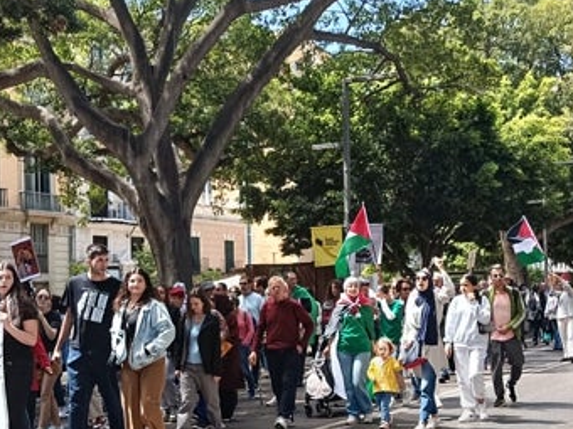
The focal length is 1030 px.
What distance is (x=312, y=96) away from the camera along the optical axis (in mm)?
33395

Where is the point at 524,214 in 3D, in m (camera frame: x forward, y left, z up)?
(36.46, -8.33, -0.02)

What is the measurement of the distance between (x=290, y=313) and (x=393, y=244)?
24919 millimetres

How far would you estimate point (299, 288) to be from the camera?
15106 mm

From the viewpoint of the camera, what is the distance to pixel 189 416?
34.3 ft

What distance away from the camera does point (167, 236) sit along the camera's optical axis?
1888 centimetres

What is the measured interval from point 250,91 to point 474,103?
16468 millimetres

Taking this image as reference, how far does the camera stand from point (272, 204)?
3432 cm

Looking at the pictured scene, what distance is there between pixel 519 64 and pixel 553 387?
1134 inches

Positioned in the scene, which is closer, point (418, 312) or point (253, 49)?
point (418, 312)

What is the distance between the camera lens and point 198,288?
1168cm

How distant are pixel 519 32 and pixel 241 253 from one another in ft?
75.6

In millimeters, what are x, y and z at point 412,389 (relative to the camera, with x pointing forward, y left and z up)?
(15452, -1891, -2642)

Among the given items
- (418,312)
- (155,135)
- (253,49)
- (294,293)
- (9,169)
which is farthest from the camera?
(9,169)

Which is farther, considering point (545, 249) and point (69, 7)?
point (545, 249)

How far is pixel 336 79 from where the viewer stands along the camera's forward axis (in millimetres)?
32055

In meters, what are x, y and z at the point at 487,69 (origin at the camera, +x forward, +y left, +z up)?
(24.04, -4.61, 3.31)

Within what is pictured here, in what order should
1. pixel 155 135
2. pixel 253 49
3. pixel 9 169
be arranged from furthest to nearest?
1. pixel 9 169
2. pixel 253 49
3. pixel 155 135

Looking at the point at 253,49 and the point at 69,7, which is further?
the point at 253,49

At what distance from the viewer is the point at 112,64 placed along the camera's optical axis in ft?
74.0

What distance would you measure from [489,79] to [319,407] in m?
13.1

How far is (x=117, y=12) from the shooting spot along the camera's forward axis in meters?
18.4

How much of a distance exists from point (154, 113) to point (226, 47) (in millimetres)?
5322
